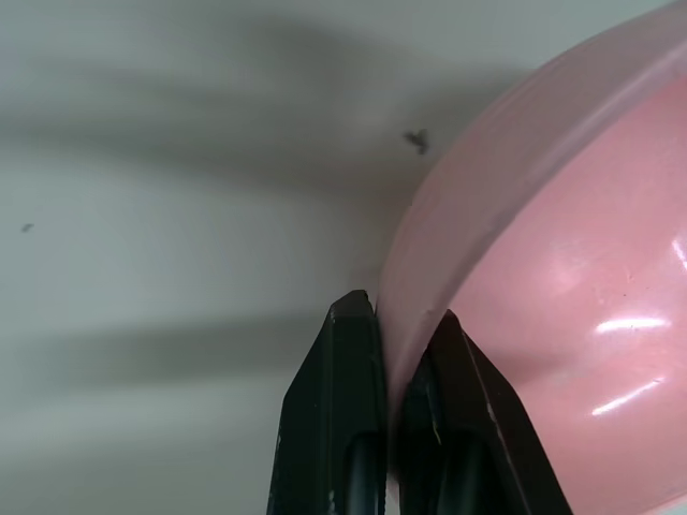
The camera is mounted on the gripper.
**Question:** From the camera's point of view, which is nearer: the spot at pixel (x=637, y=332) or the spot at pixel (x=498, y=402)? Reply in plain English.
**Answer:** I'd say the spot at pixel (x=498, y=402).

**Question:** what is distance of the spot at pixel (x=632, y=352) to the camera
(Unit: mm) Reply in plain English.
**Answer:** I'd estimate 140 millimetres.

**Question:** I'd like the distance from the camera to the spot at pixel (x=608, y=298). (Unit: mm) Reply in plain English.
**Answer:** Depth: 133 millimetres.

